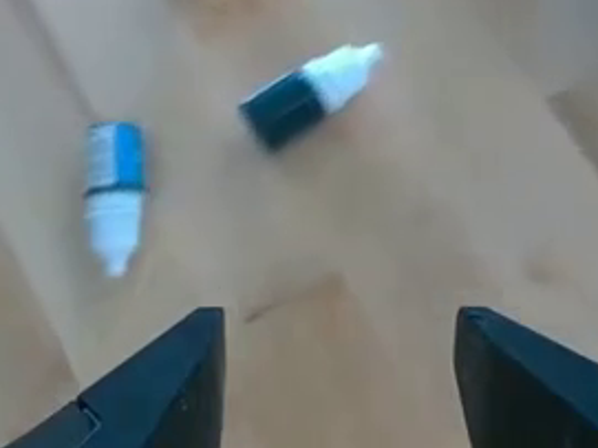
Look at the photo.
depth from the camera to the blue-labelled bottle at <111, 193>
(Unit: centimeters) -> 22
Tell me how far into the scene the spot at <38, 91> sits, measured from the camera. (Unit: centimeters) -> 25
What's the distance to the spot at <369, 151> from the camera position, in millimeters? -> 234
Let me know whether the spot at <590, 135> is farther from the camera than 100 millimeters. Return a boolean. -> True
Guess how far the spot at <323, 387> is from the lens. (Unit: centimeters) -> 22
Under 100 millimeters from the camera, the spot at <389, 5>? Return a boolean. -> False
